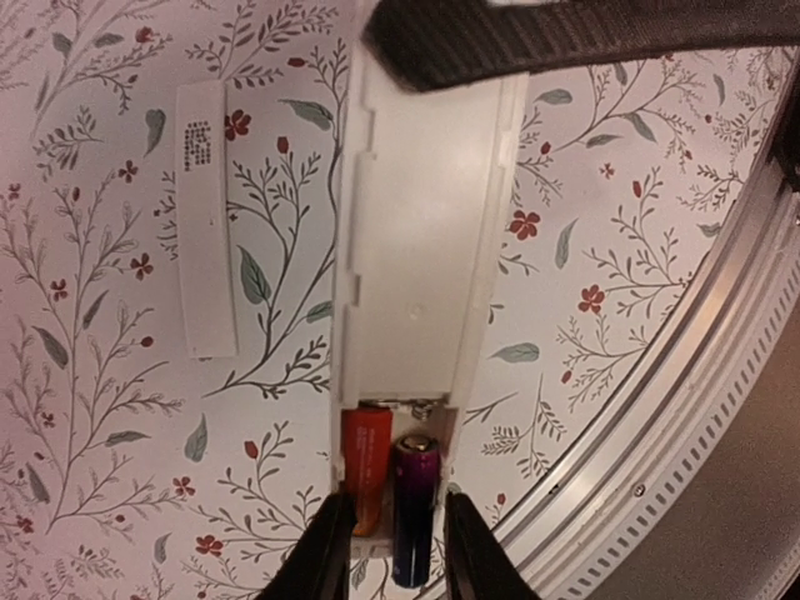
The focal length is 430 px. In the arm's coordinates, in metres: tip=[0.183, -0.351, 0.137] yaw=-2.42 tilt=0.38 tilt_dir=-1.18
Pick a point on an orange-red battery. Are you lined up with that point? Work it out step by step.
Orange-red battery: at (365, 425)
Going straight down, the gripper lands at: (398, 514)
Gap right in the image ≈ -0.007 m
Gap up in the image ≈ 0.026 m
Image right, in the arm's axes = (cos(yaw), sin(yaw)) = (cos(-2.42), sin(-2.42)) = (-0.751, -0.661)
Image up, in the arm's axes = (-sin(yaw), cos(yaw)) = (0.661, -0.751)
Move = gap right × image right + gap up × image up = -0.007 × (-0.751, -0.661) + 0.026 × (0.661, -0.751) = (0.022, -0.015) m
Target = tip + move = (0.183, -0.351) + (0.022, -0.015) = (0.205, -0.366) m
Length of the move = √(0.022² + (-0.015)²) = 0.027 m
Lined up (within 0.02 m)? 0.027 ≥ 0.02, so no
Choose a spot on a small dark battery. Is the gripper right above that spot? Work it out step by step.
Small dark battery: at (418, 461)
Going straight down, the gripper lands at: (398, 514)
Gap right in the image ≈ 0.004 m
Gap up in the image ≈ 0.017 m
Image right, in the arm's axes = (cos(yaw), sin(yaw)) = (cos(-2.42), sin(-2.42)) = (-0.751, -0.661)
Image up, in the arm's axes = (-sin(yaw), cos(yaw)) = (0.661, -0.751)
Move = gap right × image right + gap up × image up = 0.004 × (-0.751, -0.661) + 0.017 × (0.661, -0.751) = (0.008, -0.015) m
Target = tip + move = (0.183, -0.351) + (0.008, -0.015) = (0.191, -0.366) m
Length of the move = √(0.008² + (-0.015)²) = 0.017 m
Lined up (within 0.02 m)? 0.017 < 0.02, so yes
